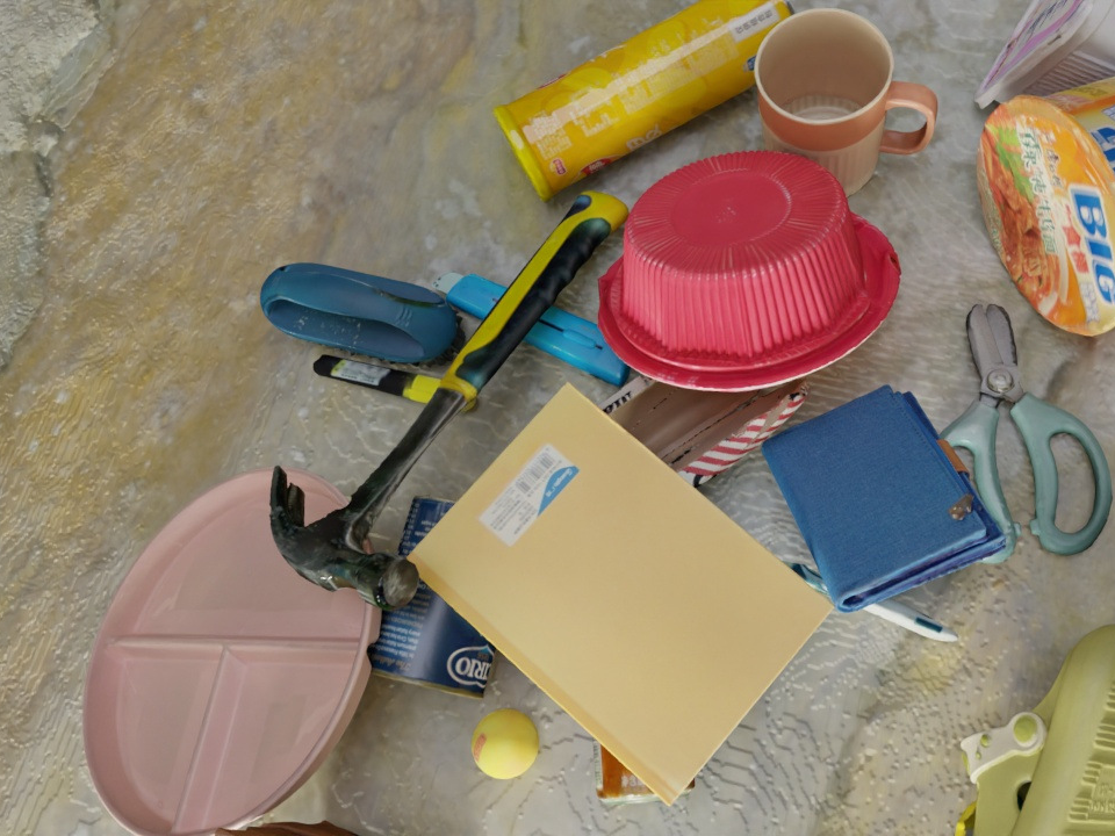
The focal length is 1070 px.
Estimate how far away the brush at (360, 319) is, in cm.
71.9
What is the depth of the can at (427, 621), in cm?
65.3
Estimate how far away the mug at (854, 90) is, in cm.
69.5
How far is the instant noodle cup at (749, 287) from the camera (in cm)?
65.6
